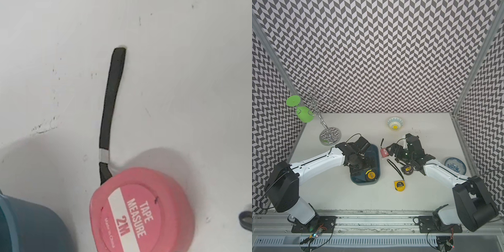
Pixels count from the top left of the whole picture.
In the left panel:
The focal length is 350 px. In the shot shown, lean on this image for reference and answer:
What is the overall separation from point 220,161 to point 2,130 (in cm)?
19.6

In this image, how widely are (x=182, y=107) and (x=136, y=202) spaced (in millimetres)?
59

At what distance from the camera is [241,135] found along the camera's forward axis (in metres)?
0.200

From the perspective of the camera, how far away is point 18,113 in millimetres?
305

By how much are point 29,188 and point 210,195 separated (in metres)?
0.143

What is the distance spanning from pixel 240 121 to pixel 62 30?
0.162 meters

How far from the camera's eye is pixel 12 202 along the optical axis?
0.656 feet

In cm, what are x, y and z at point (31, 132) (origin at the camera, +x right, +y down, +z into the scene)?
(-7.9, 0.5, 29.0)

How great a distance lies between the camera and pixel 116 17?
0.881 ft

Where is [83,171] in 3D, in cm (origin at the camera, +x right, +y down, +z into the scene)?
(-3.0, 3.1, 24.8)

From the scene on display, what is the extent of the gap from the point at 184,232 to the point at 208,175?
1.27 inches

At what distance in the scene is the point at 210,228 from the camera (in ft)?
0.635

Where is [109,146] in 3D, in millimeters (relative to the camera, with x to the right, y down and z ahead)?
(-12, 14, 242)

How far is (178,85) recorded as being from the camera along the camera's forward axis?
227 millimetres

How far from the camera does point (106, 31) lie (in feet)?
0.888

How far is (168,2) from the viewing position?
248mm

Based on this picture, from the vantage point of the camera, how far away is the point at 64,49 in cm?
29.1
